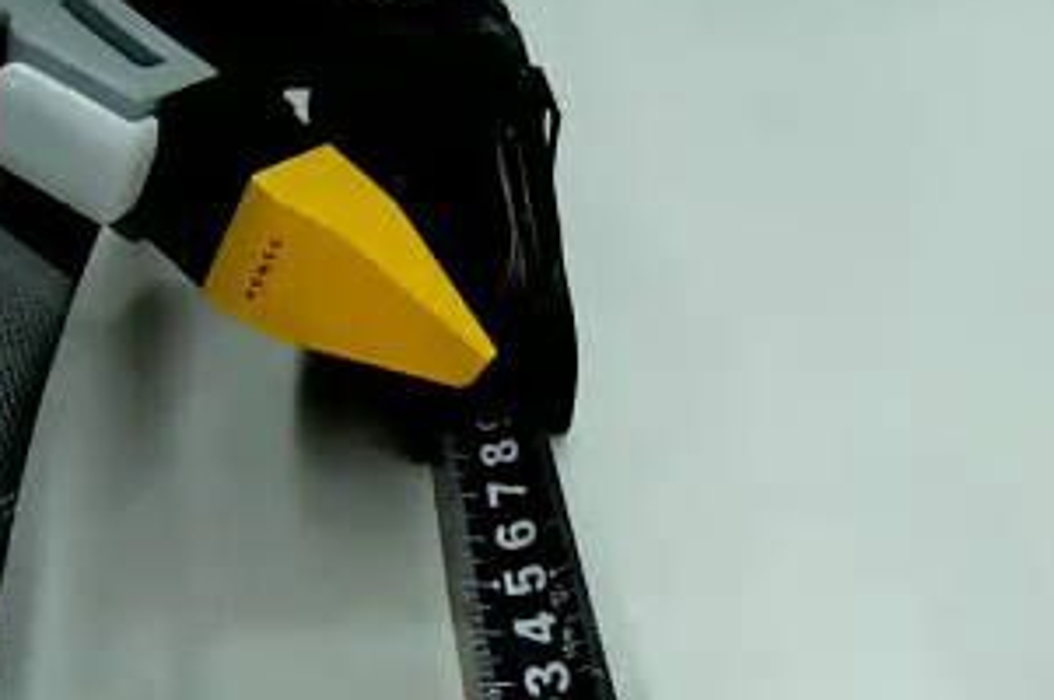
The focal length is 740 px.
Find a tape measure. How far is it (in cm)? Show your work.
Location: (530, 642)
Edge pixels: (463, 654), (592, 620)
Size in the image = √((592 - 463)² + (654 - 620)²) = 133 px
Actual size ≈ 2.3 cm
Depth = focal length × actual size / size in the image = 740 × 2.3 / 133 = 12.8 cm
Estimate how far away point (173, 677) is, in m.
0.14
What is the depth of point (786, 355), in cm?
17.6
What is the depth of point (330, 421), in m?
0.17
